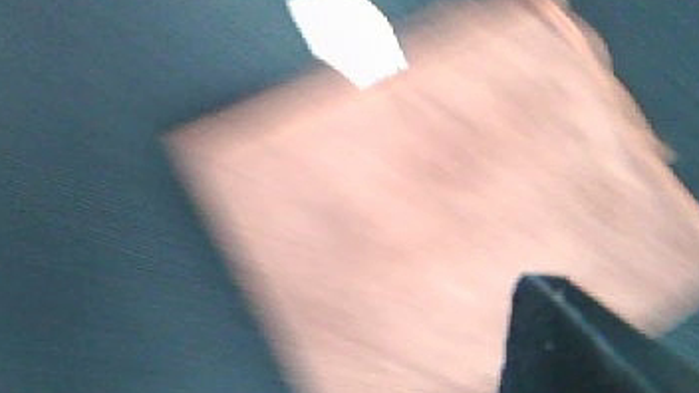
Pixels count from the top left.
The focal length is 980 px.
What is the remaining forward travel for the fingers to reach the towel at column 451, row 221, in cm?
27.7 cm
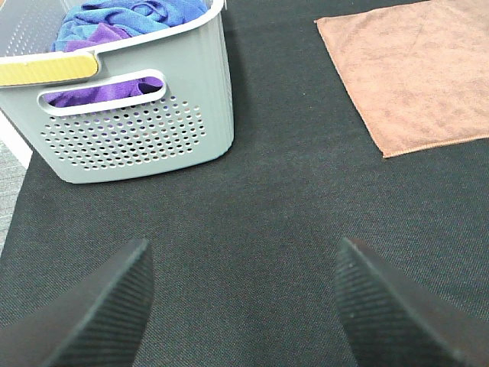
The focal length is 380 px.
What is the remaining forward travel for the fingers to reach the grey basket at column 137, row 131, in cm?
29.5 cm
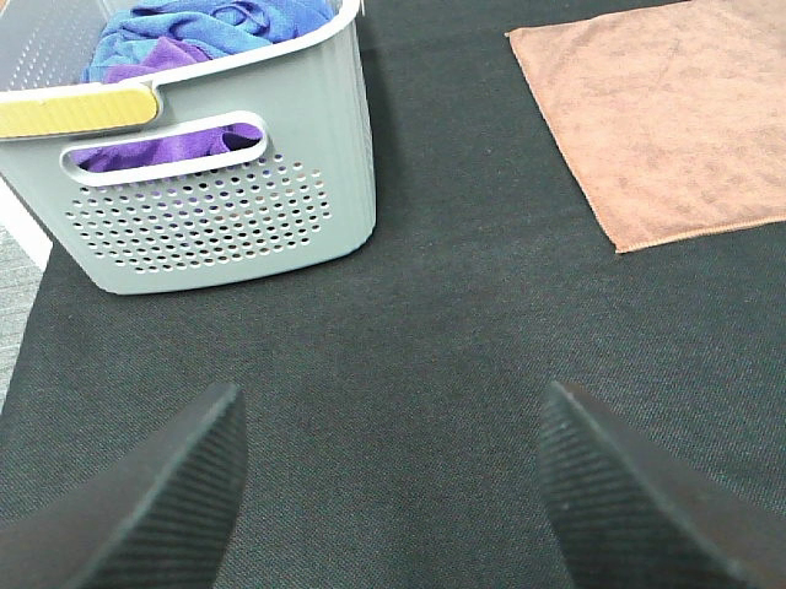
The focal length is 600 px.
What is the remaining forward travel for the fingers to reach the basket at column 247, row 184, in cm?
28.7 cm
